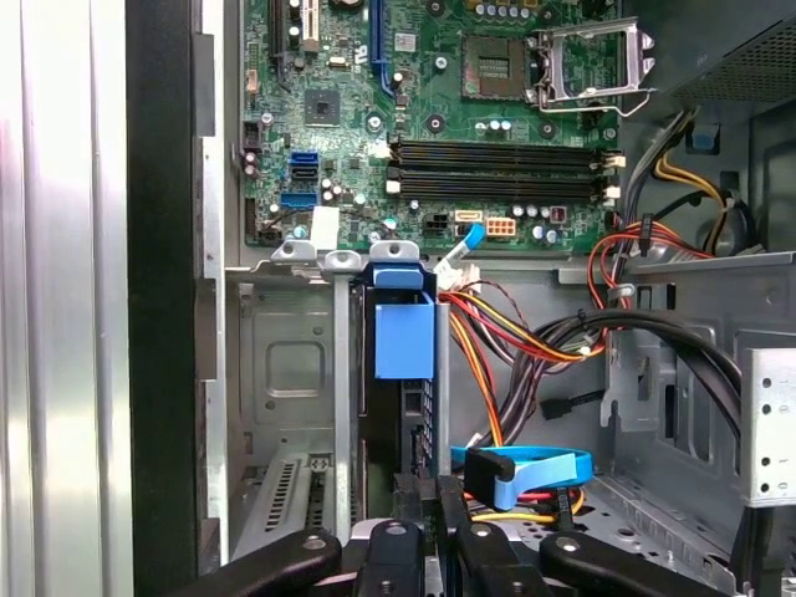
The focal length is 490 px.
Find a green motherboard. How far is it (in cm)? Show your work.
Location: (388, 115)
Endpoints: (243, 126), (617, 126)
Span in the image = 617 - 243 = 374 px
Real span ≈ 24.6 cm
Depth = focal length × real span / span in the image = 490 × 24.6 / 374 = 32.2 cm
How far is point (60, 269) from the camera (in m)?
0.309
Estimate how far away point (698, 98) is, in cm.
30.6
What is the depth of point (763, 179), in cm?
34.3
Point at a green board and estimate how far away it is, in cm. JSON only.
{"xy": [424, 42], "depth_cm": 31.8}
